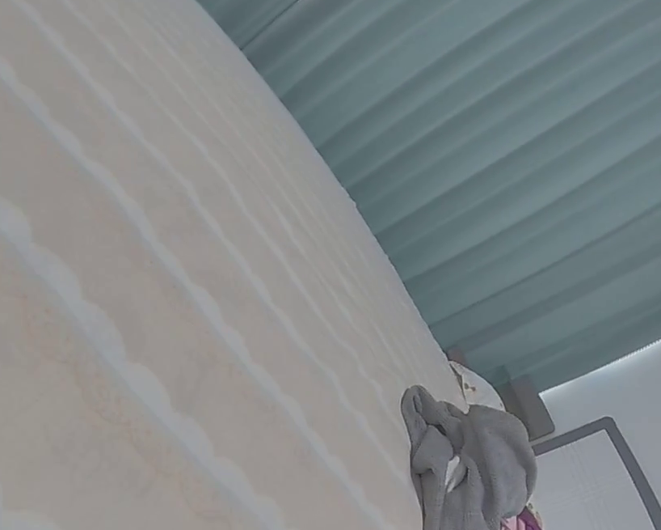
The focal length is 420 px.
Next, the distance between the surface at (x=524, y=229) and the surface at (x=302, y=0). No need to be exact. Say it as you would aloud. one hundred four centimetres
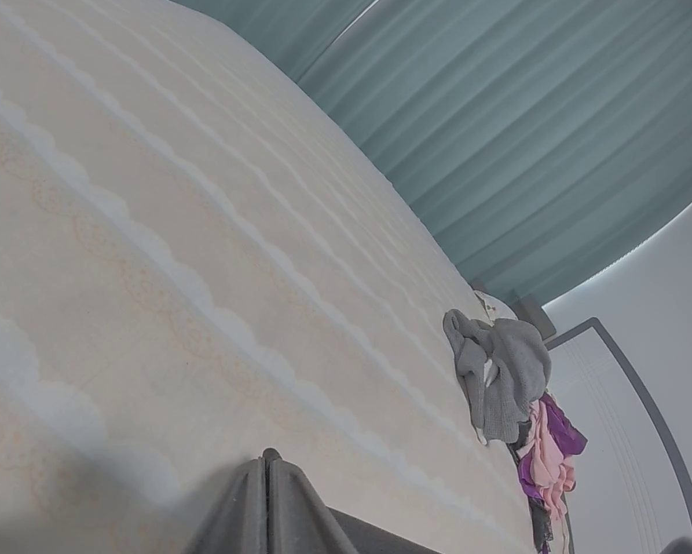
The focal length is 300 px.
Next, the distance between the surface at (x=449, y=360) and the surface at (x=230, y=99). No need to be exact. Say it as you would aloud. forty-four centimetres
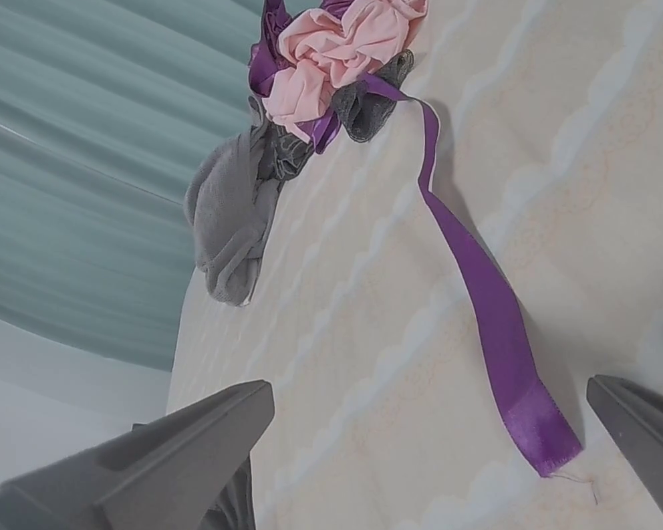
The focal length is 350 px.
Next, the distance between the surface at (x=241, y=25) and the surface at (x=267, y=508). No need to be exact. Say it as you would aloud. one hundred fifty-seven centimetres
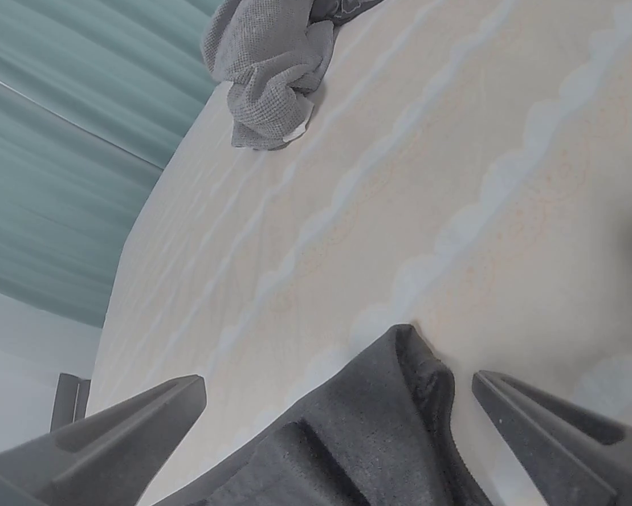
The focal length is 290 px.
Next, the distance between the surface at (x=525, y=81) and the surface at (x=357, y=450). No need to be exact. Say it as you would aloud. seventeen centimetres
